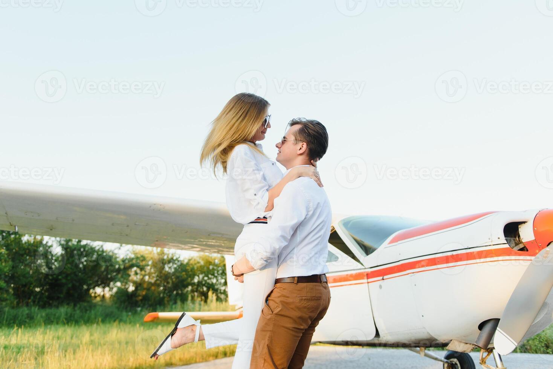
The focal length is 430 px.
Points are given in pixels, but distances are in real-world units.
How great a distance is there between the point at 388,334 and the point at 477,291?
87 centimetres

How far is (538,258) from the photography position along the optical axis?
261 cm

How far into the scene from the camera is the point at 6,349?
17.4ft

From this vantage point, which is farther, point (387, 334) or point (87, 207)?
point (87, 207)

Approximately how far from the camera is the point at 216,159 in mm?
1974

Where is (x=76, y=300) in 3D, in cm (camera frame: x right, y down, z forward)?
(-463, 269, 995)

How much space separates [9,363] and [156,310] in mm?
6250

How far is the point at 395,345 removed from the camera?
11.6 ft

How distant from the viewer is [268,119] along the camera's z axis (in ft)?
6.81

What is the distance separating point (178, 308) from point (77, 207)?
6.55m

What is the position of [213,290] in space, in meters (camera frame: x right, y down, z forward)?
(-1.77, 2.99, 12.16)

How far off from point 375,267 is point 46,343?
4.60 metres

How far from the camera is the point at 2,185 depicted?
3.99 metres

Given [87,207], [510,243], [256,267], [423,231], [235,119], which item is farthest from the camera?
[87,207]

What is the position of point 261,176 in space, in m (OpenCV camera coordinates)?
(-0.07, -0.03, 1.84)

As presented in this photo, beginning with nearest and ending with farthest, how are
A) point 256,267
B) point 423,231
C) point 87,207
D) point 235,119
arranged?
point 256,267 → point 235,119 → point 423,231 → point 87,207

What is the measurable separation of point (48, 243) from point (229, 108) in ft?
33.2

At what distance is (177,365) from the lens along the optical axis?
5434mm

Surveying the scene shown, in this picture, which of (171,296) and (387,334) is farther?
(171,296)

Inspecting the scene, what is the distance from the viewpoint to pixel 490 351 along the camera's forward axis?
2982mm

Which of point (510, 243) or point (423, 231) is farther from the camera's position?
point (423, 231)

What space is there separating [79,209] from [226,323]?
2.96 meters

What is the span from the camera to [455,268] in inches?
116
